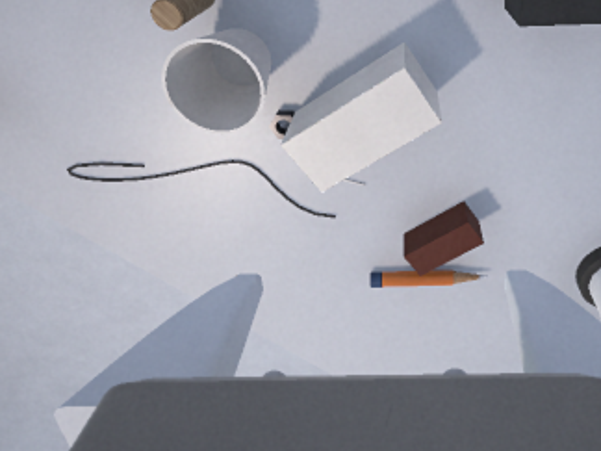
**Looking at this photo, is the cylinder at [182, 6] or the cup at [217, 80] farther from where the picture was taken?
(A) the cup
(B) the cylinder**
A

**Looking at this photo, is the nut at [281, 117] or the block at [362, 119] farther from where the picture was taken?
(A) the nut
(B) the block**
A

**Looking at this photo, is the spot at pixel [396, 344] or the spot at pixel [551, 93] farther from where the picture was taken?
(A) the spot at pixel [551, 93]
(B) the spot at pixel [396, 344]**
B

